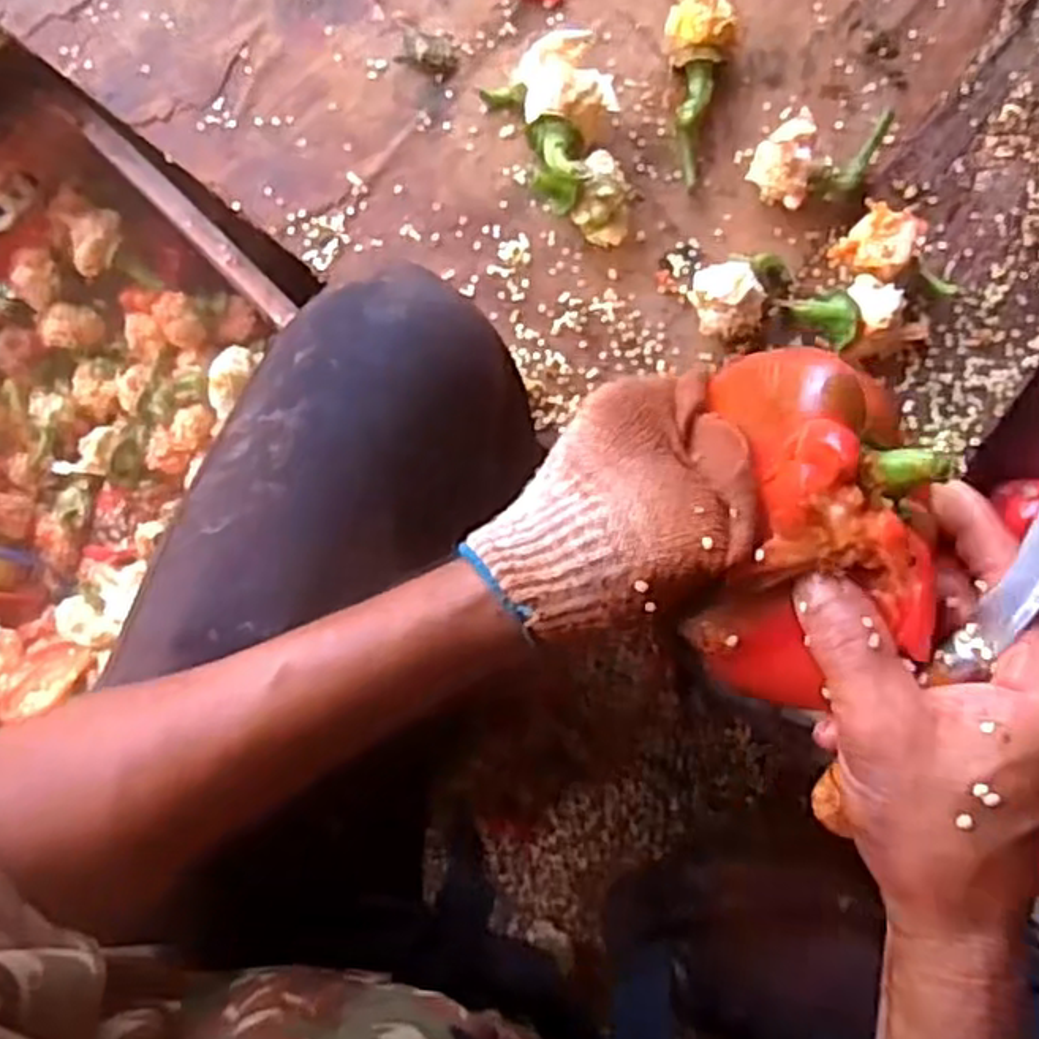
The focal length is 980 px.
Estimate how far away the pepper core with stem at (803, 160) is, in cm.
56.7
